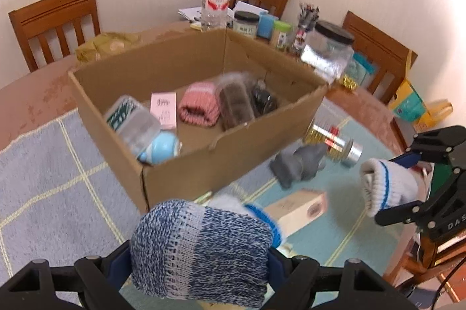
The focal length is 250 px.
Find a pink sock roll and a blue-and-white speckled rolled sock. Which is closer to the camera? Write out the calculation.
Pink sock roll: at (200, 103), depth ≈ 33.8 cm
Blue-and-white speckled rolled sock: at (200, 252), depth ≈ 11.6 cm
Compare the depths: 11.6 < 33.8
Closer: blue-and-white speckled rolled sock
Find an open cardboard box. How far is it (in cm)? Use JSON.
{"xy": [234, 159], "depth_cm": 24.8}
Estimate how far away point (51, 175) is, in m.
0.291
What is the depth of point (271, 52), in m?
0.332
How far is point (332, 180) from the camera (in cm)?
31.8
